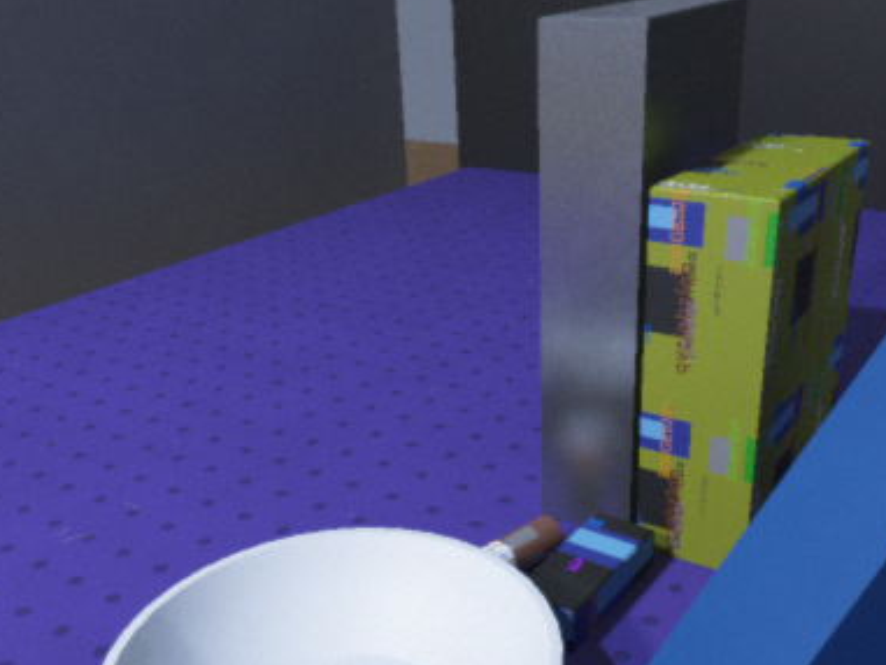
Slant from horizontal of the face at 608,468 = 90 deg
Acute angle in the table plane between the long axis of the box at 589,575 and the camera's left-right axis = 53 deg
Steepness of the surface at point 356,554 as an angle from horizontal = 61 deg
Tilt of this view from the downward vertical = 69 deg
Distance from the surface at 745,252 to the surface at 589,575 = 114 millimetres
